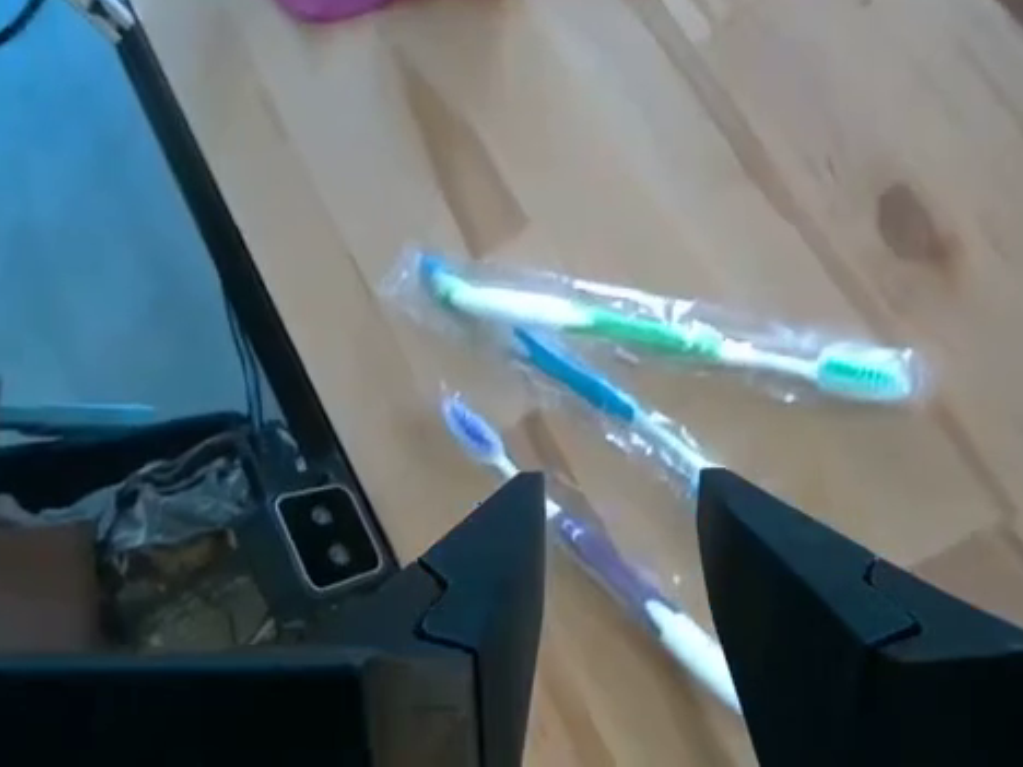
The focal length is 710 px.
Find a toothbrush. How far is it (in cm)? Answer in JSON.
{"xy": [860, 372], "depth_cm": 24.5}
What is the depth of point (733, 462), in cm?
26.5
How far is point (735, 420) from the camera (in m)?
0.265
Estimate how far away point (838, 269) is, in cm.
25.5
